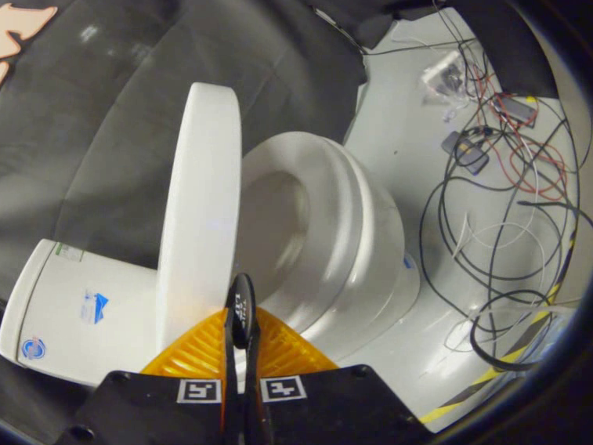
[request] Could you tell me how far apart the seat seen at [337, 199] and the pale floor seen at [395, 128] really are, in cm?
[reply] 55.6
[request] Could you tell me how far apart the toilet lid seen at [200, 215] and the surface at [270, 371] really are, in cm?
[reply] 8.9
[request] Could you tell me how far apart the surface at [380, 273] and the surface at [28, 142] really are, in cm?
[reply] 77.9
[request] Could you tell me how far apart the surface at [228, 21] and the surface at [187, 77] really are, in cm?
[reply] 24.1
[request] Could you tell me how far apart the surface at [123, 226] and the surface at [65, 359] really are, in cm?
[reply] 45.5
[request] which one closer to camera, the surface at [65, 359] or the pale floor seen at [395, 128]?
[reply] surface at [65, 359]
